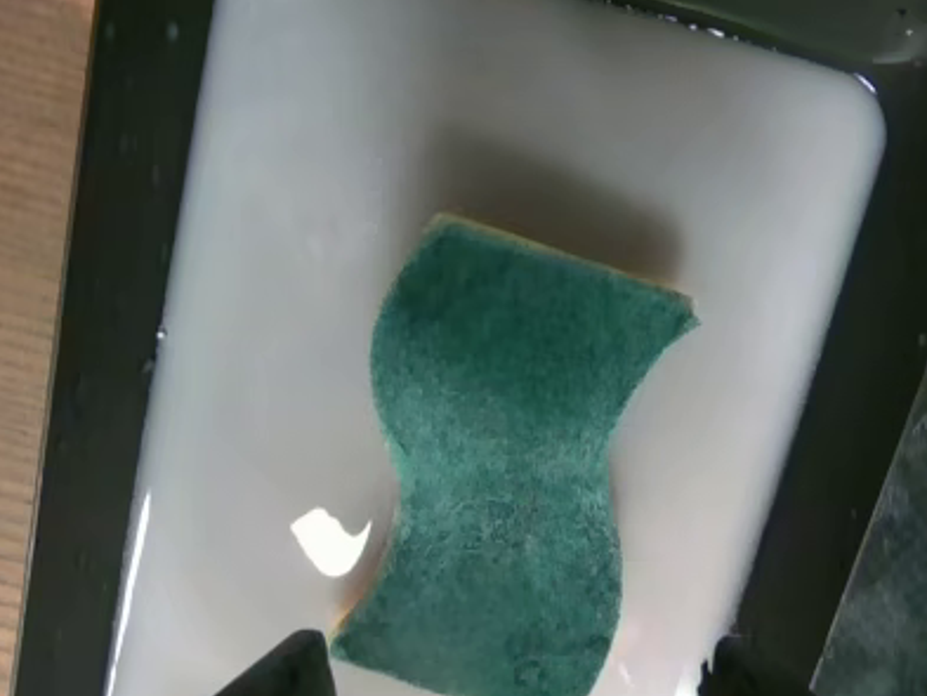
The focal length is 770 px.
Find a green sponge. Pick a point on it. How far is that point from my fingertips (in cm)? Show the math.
Where the fingertips would meet: at (512, 674), depth ≈ 9.5 cm
Green sponge: at (522, 338), depth ≈ 17.3 cm
Ahead = object depth - fingertip depth = 17.3 - 9.5 = 7.8 cm
Right of the fingertips ≈ 0.2 cm
Down from the fingertips ≈ -4.8 cm
Distance = sqrt(ahead^2 + right^2 + down^2) = sqrt(7.8^2 + 0.2^2 + (-4.8)^2) = 9.2 cm
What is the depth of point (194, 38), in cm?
17.6
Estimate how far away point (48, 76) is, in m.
0.185
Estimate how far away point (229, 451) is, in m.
0.204
